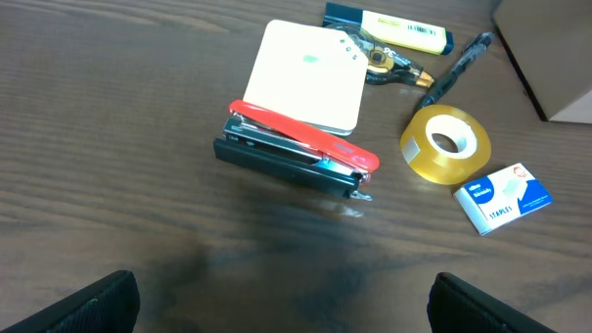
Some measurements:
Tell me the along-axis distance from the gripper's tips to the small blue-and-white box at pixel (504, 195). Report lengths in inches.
~4.1 inches.
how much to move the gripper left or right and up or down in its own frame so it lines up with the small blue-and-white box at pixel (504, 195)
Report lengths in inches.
Right by 5.5 inches, down by 1.0 inches.
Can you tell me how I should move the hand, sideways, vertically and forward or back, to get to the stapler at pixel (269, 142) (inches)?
Left by 0.3 inches, up by 0.2 inches, forward by 4.6 inches.
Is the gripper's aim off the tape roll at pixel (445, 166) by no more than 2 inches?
No.
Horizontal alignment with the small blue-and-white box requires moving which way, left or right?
Right.
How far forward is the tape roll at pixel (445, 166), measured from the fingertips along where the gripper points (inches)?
~4.6 inches.
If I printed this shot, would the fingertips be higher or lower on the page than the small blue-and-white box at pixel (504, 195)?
Lower.
